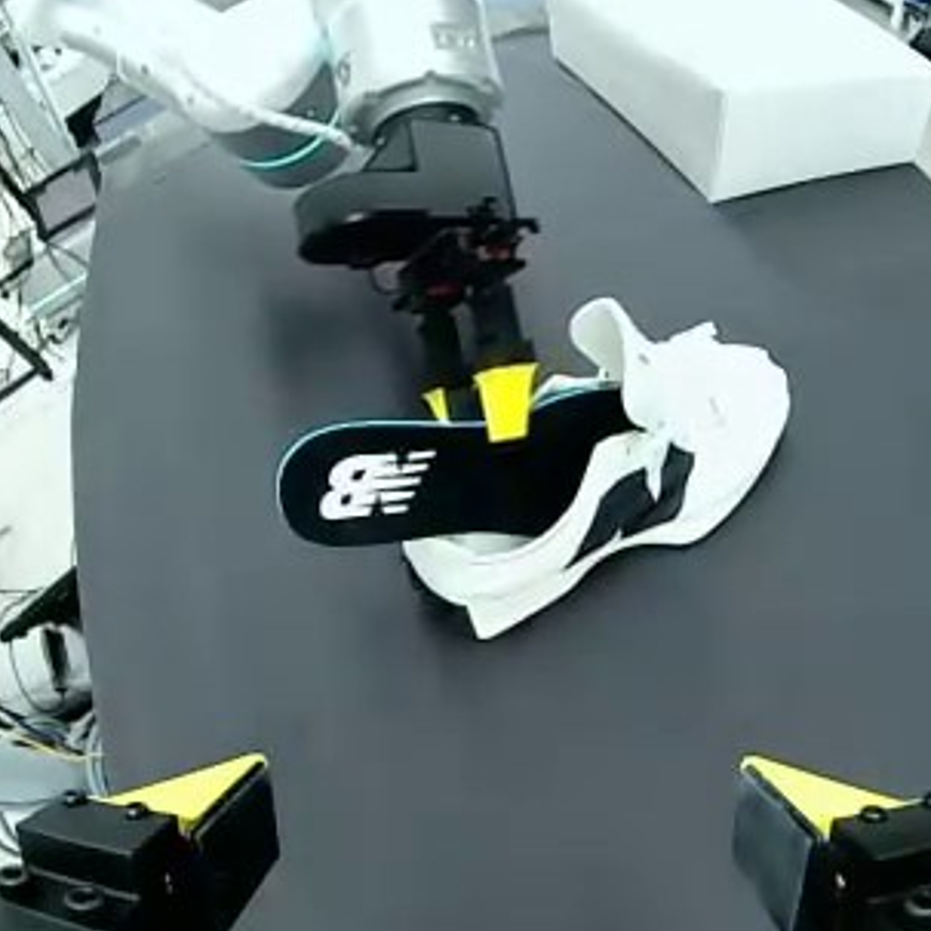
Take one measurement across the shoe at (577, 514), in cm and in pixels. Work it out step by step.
Real span: about 25.0 cm
Edge pixels: (486, 638), (714, 332)
Span in pixels = sqrt((714 - 486)^2 + (638 - 332)^2) = 382 px
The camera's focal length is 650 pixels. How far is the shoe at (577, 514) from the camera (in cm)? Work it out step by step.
Depth = focal length * real span / span in pixels = 650 * 25.0 / 382 = 42.5 cm
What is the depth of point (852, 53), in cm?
44.0
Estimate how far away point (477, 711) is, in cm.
40.9
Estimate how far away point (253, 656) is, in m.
0.44
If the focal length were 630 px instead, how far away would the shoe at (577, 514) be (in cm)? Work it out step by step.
Depth = focal length * real span / span in pixels = 630 * 25.0 / 382 = 41.2 cm
